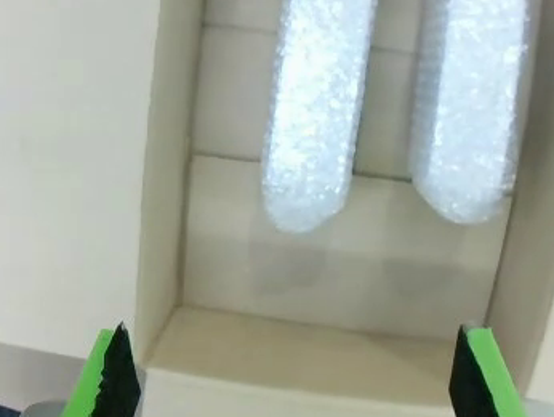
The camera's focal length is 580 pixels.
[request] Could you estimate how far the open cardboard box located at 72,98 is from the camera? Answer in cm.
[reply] 31.5
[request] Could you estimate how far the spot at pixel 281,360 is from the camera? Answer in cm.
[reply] 39.4
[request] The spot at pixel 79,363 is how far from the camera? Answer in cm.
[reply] 48.9
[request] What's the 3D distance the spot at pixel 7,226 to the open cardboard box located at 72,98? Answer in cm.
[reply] 9.1
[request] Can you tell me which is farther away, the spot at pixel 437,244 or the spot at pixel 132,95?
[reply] spot at pixel 437,244
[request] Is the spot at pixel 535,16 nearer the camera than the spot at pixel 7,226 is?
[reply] no
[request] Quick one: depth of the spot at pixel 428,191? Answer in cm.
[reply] 34.2
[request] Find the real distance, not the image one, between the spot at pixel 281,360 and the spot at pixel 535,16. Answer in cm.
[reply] 30.9
